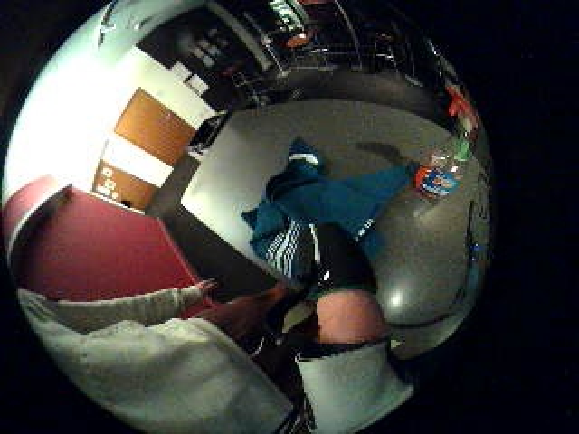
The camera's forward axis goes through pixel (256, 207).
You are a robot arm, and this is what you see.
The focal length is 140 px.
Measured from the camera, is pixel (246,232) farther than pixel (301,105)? Nope
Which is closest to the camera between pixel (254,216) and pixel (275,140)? Pixel (254,216)
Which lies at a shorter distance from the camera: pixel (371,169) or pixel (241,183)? Pixel (371,169)
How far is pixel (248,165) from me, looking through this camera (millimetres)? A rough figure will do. 511 mm
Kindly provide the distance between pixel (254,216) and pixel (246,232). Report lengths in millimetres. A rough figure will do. 55 mm
